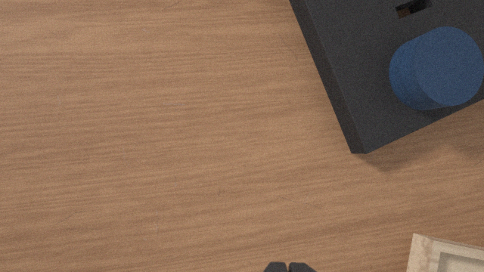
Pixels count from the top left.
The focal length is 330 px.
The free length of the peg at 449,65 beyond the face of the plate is 0.7 in.
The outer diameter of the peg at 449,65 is 1.4 in.
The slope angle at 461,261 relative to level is 0°.
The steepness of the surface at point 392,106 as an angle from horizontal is 0°.
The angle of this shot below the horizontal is 80°.
